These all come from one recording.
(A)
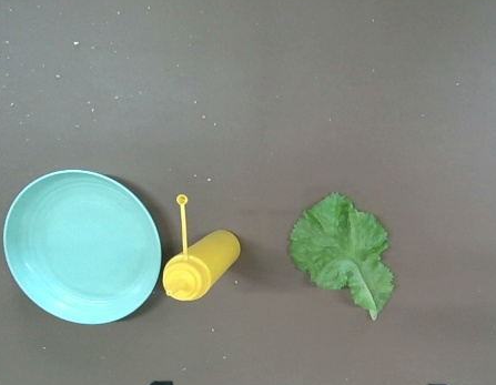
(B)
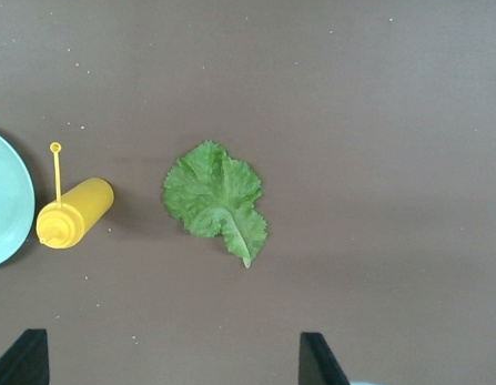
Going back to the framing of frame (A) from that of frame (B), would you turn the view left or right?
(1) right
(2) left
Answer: (2) left
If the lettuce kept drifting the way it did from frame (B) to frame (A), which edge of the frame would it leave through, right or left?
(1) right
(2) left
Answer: (1) right
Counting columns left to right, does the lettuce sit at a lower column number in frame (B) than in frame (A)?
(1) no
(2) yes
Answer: (2) yes
